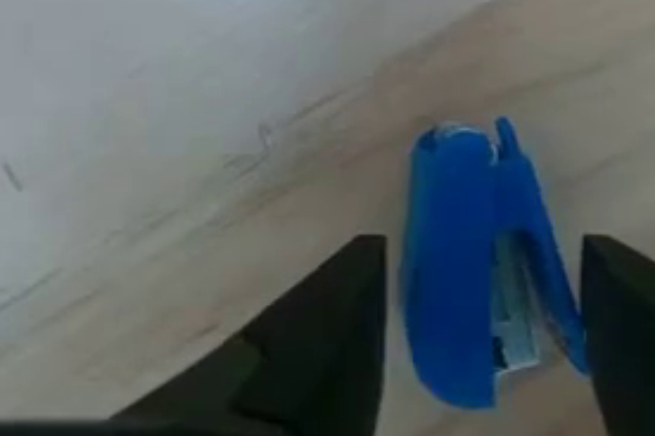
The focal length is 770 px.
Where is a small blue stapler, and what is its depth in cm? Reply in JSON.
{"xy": [485, 271], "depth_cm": 10.8}
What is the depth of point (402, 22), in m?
0.117
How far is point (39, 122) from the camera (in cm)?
11.5
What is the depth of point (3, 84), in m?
0.114
